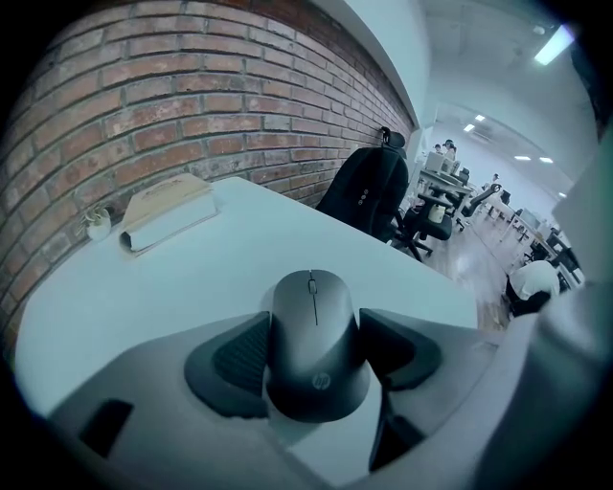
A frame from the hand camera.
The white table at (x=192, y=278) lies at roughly 13 cm from the camera.
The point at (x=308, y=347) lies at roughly 7 cm from the camera.
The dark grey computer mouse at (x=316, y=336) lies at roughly 7 cm from the camera.
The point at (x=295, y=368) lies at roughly 6 cm from the camera.
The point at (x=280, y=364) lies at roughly 7 cm from the camera.
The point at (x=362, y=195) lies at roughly 61 cm from the camera.
